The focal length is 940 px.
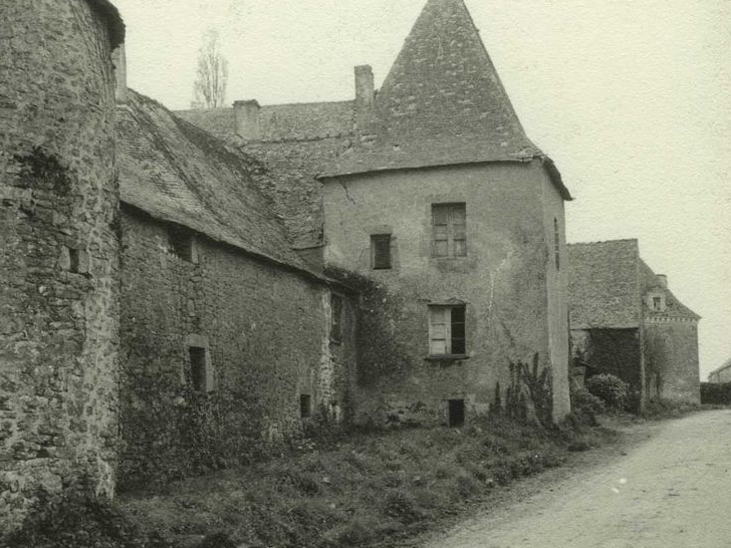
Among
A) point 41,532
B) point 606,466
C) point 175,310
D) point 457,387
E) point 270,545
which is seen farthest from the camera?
point 457,387

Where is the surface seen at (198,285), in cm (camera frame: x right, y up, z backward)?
(-287, -20, -1606)

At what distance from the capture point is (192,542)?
35.3 ft

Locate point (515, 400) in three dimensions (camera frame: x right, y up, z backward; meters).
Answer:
(3.49, -2.96, -22.02)

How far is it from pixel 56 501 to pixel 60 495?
0.27 ft

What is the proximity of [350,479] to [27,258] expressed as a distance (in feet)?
23.2

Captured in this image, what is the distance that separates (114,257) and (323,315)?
10.6 meters

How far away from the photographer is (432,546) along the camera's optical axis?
1174cm

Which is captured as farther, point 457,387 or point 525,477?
point 457,387

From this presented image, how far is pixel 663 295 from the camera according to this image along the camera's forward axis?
4604cm

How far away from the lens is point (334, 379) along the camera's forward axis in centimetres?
2199

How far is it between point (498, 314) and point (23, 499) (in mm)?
14680

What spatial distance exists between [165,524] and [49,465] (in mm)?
1870

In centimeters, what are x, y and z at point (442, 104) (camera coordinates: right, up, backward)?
(194, 428, -2384)

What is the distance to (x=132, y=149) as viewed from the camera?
17871mm

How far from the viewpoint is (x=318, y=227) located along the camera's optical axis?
79.1ft

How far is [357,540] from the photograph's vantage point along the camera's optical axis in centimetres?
1199

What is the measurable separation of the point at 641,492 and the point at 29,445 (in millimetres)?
9489

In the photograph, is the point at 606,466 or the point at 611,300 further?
the point at 611,300

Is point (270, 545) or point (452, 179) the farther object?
point (452, 179)

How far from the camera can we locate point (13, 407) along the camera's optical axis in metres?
9.48

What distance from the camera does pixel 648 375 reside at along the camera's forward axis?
41.6 metres

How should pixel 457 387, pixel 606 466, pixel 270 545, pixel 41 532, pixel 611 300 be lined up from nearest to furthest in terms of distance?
pixel 41 532 → pixel 270 545 → pixel 606 466 → pixel 457 387 → pixel 611 300
